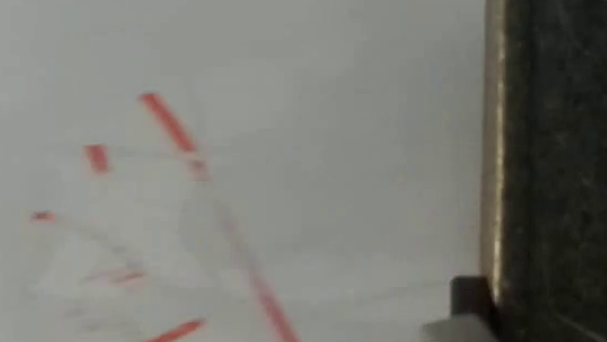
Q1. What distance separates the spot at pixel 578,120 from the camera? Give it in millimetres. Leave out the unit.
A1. 136

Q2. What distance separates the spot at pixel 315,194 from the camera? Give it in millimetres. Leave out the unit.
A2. 191

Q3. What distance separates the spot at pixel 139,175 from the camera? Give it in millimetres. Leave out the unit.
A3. 197

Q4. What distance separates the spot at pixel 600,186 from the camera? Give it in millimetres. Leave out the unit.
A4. 135

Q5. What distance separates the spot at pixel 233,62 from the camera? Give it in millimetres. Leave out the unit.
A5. 197

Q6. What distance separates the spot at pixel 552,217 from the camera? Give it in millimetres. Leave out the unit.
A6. 136

